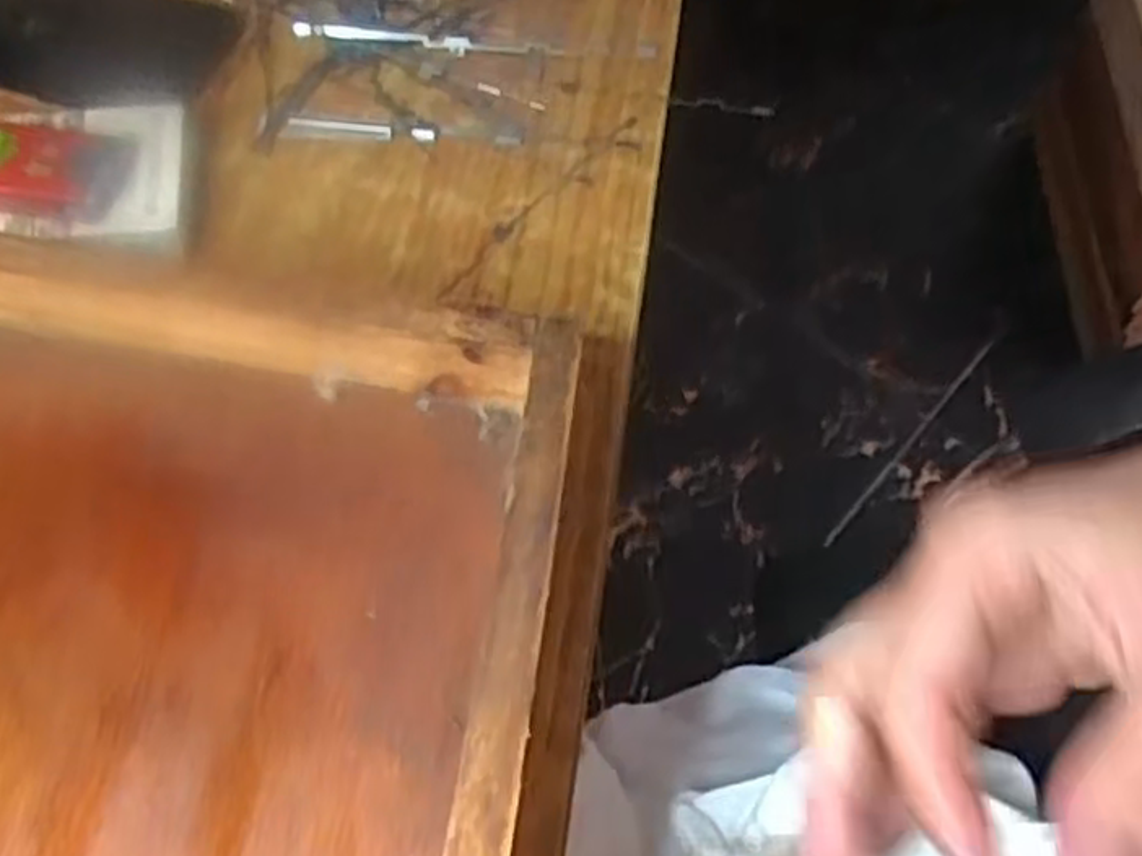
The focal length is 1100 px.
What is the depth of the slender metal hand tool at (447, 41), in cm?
42.2
